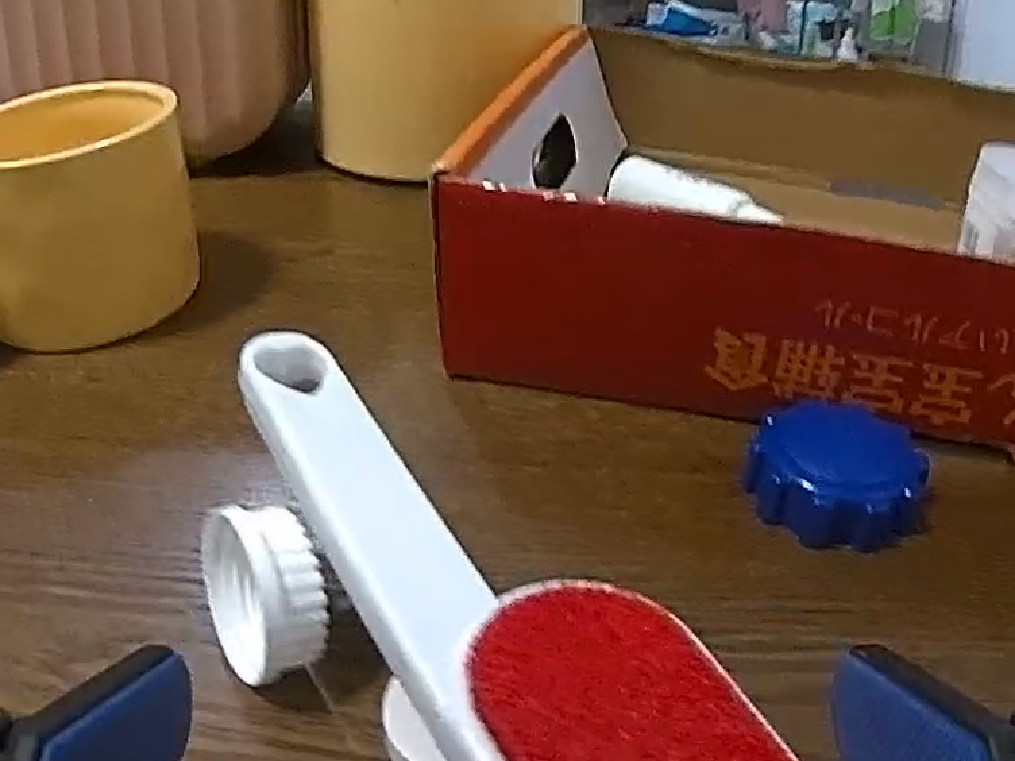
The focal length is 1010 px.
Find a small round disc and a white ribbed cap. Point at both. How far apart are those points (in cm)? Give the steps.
Small round disc: pixel (417, 756), depth ~ 20.4 cm
White ribbed cap: pixel (265, 597), depth ~ 20.9 cm
Difference in the image plane ~ 4.7 cm
Depth difference = 20.9 - 20.4 = 0.5 cm
Distance = sqrt(difference in the image plane**2 + depth difference**2) = sqrt(4.7**2 + 0.5**2) = 4.7 cm
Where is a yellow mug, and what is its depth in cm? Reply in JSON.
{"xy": [53, 236], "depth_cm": 33.1}
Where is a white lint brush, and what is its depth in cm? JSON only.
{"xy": [518, 655], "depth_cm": 19.1}
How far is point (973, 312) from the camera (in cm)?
27.7
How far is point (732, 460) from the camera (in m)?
0.307
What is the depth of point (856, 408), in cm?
30.1
